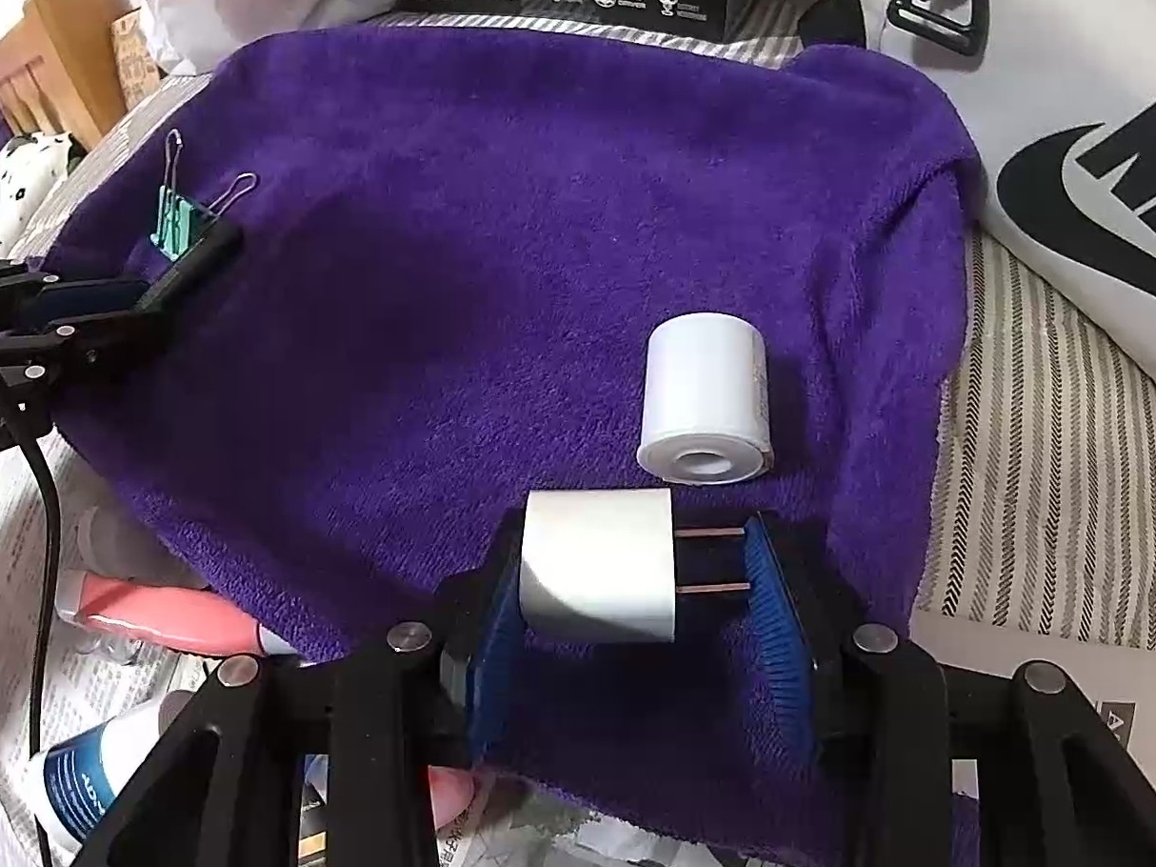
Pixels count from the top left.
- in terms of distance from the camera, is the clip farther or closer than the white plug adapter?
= farther
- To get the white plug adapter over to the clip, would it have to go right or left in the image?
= left
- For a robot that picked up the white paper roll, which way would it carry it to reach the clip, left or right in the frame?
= left
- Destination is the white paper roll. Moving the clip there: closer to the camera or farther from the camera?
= closer
